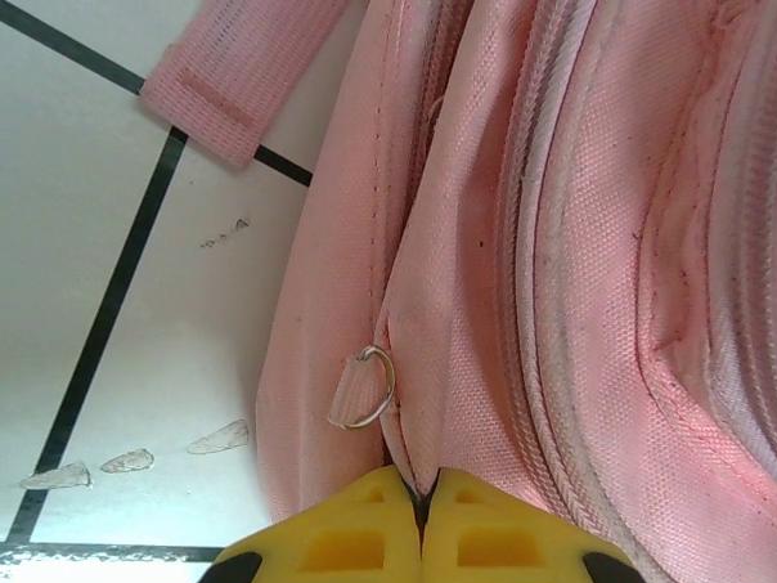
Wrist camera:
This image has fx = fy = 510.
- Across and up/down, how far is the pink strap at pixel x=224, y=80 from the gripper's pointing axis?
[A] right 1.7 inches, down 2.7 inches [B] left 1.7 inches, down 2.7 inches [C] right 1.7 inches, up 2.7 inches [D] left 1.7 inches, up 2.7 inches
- D
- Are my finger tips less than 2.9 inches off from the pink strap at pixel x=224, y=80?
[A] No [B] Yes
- A
